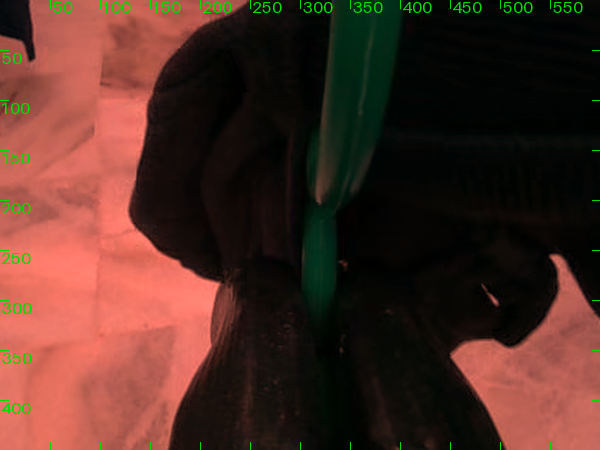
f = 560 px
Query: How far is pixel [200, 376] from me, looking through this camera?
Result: approximately 6.7 centimetres
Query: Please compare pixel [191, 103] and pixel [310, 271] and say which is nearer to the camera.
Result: pixel [310, 271]
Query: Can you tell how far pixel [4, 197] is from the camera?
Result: approximately 107.0 centimetres
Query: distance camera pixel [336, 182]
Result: approximately 7.4 centimetres
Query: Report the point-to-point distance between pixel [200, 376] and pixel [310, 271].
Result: approximately 2.4 centimetres
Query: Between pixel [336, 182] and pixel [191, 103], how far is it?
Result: approximately 4.7 centimetres
